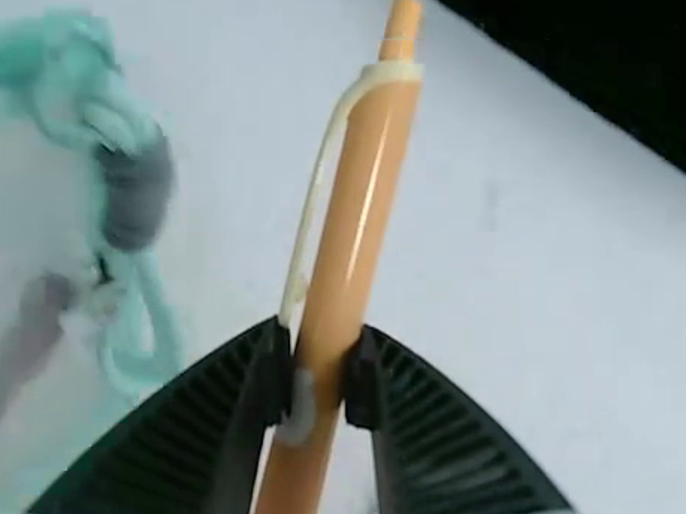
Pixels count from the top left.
Taking depth into account, the orange pen seen at <345, 233> and the spot at <534, 251> are 27.9 cm apart.
The depth of the spot at <431, 11> is 45.7 cm.
From the lens, the orange pen seen at <345, 233> is about 13.3 cm away.
From the lens, the spot at <357, 194> is about 13.2 cm away.
